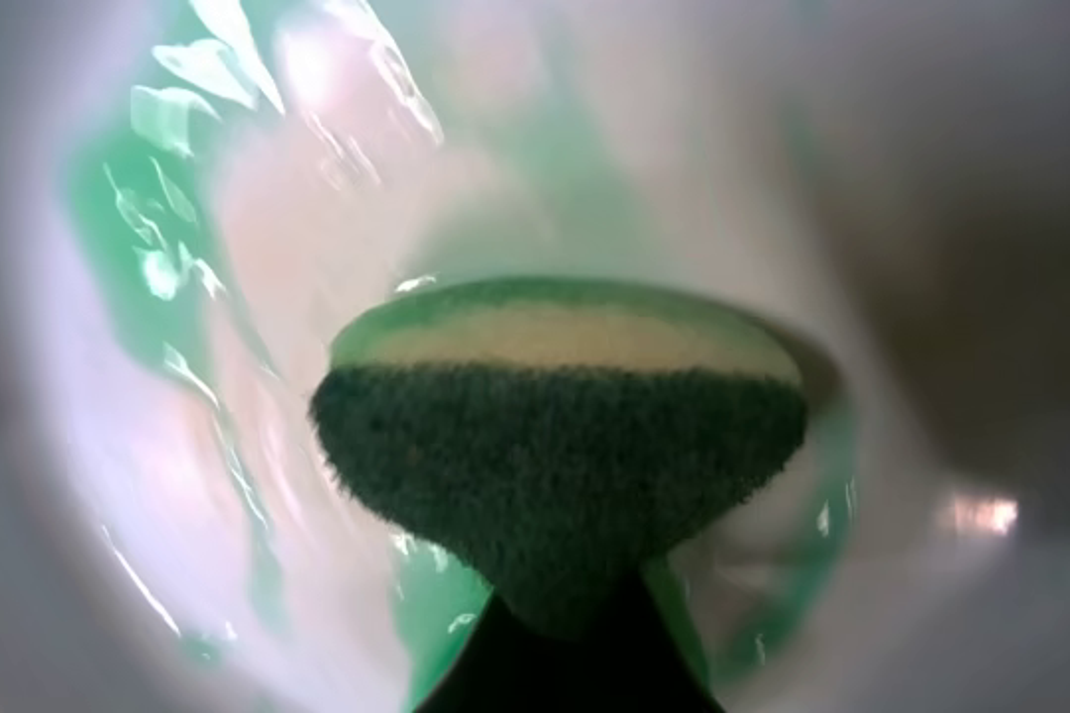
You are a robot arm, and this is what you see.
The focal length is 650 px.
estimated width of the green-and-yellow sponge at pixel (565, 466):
5 centimetres
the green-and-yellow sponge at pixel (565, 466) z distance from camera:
7 centimetres
